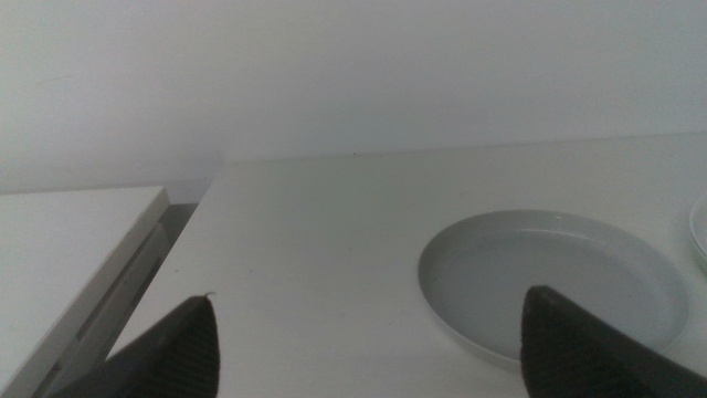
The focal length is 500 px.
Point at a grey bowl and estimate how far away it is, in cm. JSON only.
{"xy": [552, 276], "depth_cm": 38.6}
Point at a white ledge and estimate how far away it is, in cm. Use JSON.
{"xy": [66, 254], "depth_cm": 47.9}
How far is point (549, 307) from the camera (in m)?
0.103
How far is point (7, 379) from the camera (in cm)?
33.8
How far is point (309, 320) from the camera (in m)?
0.371
